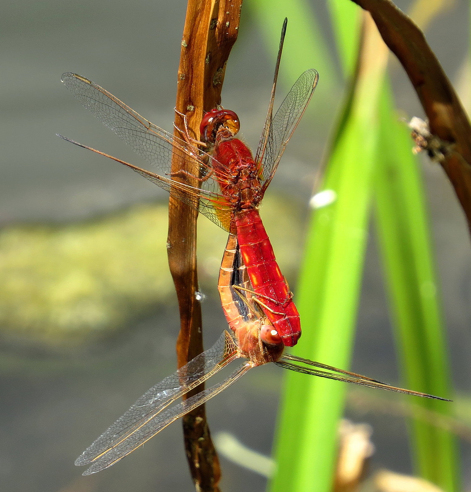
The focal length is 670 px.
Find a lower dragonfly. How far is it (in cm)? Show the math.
Pixel: (211, 364)
Endpoints: (75, 462), (276, 332)
Size in pixels = √((276 - 75)² + (462 - 332)²) = 239 px
True size ≈ 3.7 cm
Distance = focal length × true size / size in pixels = 670 × 3.7 / 239 = 10.4 cm
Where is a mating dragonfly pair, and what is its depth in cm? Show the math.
Pixel: (242, 256)
Endpoints: (211, 397), (283, 25)
Size in pixels = √((283 - 211)² + (397 - 25)²) = 379 px
True size ≈ 6.1 cm
Distance = focal length × true size / size in pixels = 670 × 6.1 / 379 = 10.8 cm
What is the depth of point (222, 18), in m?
0.093
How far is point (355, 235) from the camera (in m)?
0.125
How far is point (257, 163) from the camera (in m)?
0.113
